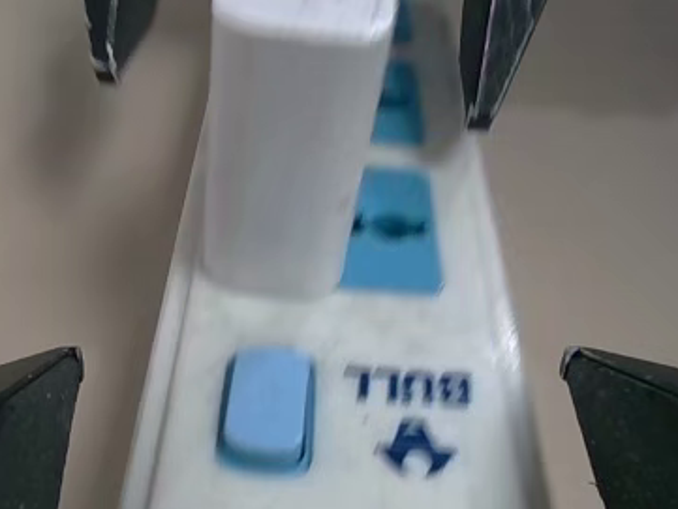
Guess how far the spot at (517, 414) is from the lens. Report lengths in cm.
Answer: 10.8 cm
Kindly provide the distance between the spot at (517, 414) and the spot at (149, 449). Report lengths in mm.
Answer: 52 mm
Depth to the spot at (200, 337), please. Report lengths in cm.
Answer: 10.9 cm
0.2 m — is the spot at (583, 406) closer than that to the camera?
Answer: yes
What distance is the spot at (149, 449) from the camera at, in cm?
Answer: 9.5 cm
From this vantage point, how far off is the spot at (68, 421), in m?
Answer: 0.103 m
